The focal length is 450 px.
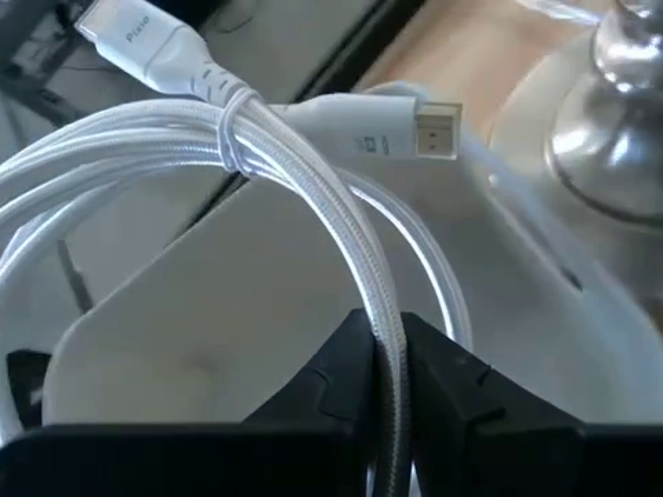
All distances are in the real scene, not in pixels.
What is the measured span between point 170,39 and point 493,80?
0.194m

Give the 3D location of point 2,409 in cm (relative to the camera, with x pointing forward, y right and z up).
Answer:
(14.3, -10.5, -5.1)

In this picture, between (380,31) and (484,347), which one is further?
(380,31)

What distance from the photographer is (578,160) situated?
187mm

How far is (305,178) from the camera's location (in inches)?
3.86

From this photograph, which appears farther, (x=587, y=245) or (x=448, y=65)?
(x=448, y=65)

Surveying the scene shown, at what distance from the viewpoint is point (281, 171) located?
4.01 inches

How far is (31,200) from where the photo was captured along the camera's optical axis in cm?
13.0

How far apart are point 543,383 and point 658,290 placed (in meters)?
0.054

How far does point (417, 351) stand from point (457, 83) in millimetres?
226

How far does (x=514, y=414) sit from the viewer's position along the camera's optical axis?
0.059 metres

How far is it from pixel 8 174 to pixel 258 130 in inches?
2.95

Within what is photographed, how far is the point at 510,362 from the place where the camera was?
0.181 m

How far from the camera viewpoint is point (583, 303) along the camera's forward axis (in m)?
0.171

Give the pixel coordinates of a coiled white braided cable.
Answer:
(105,180)

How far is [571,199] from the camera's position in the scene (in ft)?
0.624

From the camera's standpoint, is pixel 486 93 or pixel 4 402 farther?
pixel 486 93

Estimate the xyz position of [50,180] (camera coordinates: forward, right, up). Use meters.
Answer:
(0.126, -0.078, 0.019)

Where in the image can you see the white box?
(243,318)
